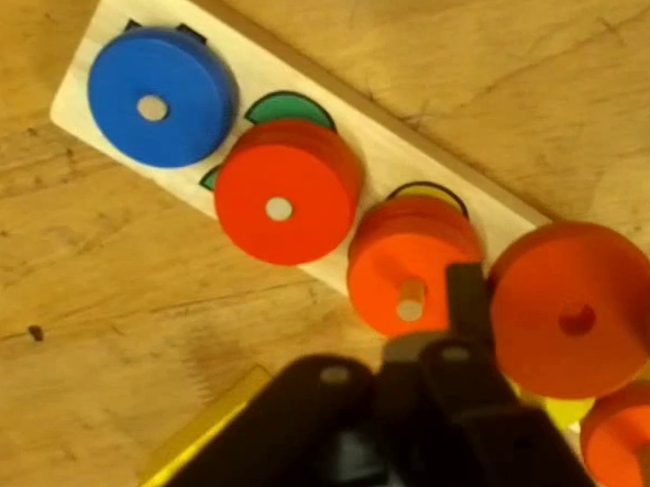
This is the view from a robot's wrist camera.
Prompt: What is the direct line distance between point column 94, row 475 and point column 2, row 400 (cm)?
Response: I'd say 4.4 cm.

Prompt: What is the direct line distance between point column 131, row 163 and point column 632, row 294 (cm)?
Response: I'd say 14.8 cm.

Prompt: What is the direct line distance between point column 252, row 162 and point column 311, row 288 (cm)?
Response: I'd say 6.6 cm.

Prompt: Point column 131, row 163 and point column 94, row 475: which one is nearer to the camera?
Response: That would be point column 131, row 163.

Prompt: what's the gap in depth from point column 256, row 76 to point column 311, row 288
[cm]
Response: Point column 311, row 288 is farther by 4.4 cm.

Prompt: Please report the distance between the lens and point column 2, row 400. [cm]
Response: Close to 30.9 cm.

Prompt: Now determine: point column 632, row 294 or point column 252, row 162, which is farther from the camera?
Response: Point column 252, row 162 is further.

